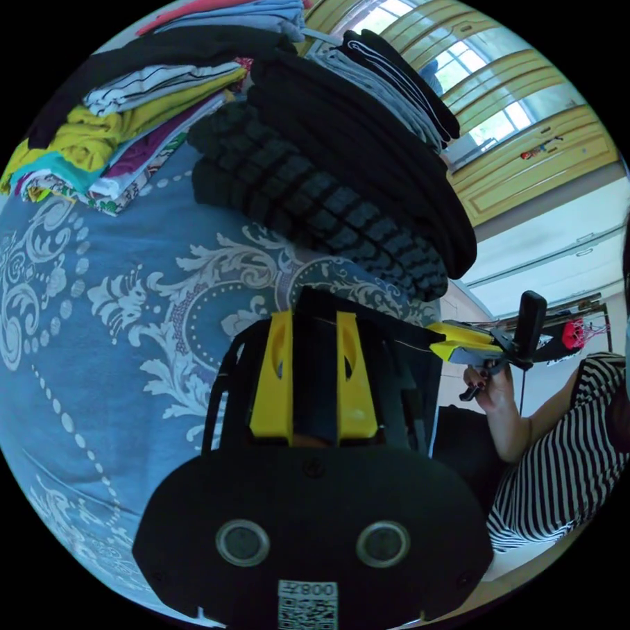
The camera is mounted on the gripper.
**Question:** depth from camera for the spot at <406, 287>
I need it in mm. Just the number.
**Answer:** 379

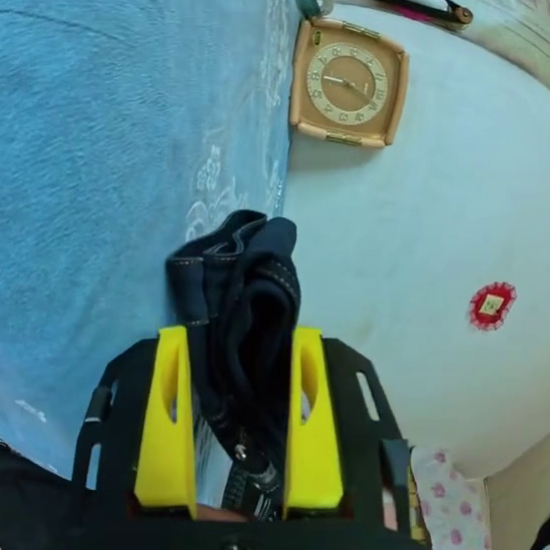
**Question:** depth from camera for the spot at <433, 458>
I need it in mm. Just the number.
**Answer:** 2356

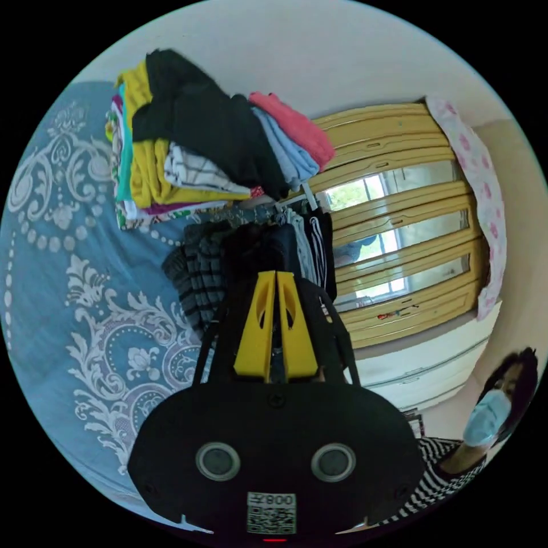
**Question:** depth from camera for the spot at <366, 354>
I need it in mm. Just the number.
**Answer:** 1838

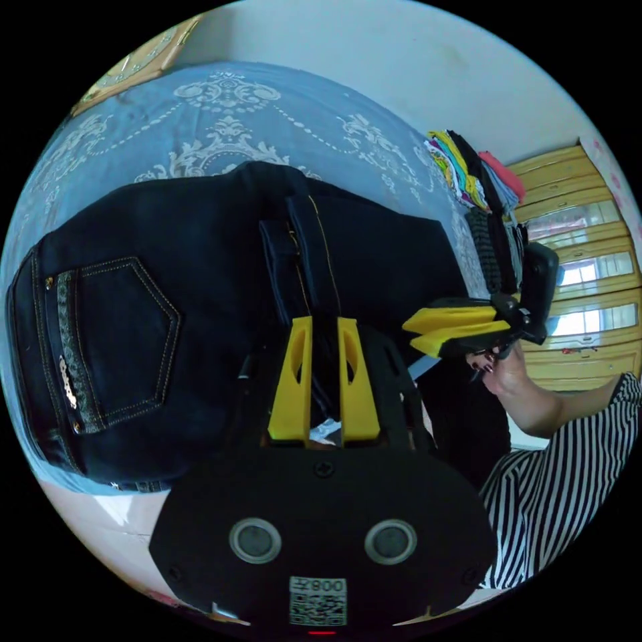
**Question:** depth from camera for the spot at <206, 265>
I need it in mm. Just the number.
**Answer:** 211

